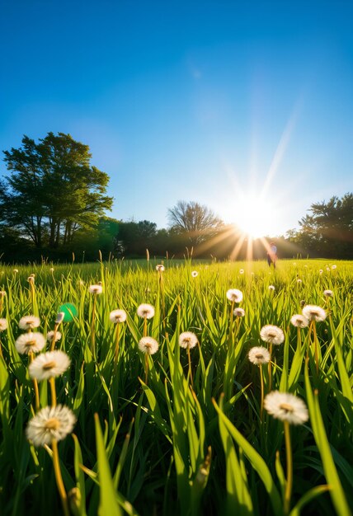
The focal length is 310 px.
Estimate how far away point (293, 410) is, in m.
0.278
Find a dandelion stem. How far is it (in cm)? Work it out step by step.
Position in the image: (289, 467)
Endpoints: (287, 421), (288, 513)
Span in the image = sqrt((288 - 287)^2 + (513 - 421)^2) = 92 px
Actual span ≈ 7.4 cm
Distance = focal length * actual span / span in the image = 310 * 7.4 / 92 = 24.9 cm
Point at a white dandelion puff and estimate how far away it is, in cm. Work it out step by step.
Position in the image: (50, 424)
Endpoints: (26, 437), (72, 413)
Span in the image = sqrt((72 - 26)^2 + (437 - 413)^2) = 52 px
Actual span ≈ 4.8 cm
Distance = focal length * actual span / span in the image = 310 * 4.8 / 52 = 28.6 cm
